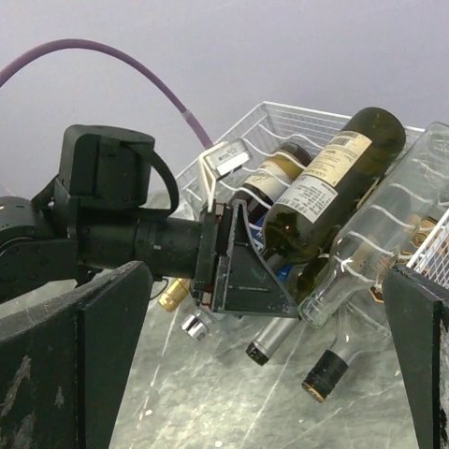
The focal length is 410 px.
(1) Judging by the photo, is the black cap seen at [330, 369] left of the gripper fingertips or right of them?
Solution: right
(2) keeping the gripper still, which horizontal direction in the frame should the bottle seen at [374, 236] go to line up with it?
Solution: left
(3) which way does the bottle move in the image to get to the black cap seen at [330, 369], up or down?
Solution: down
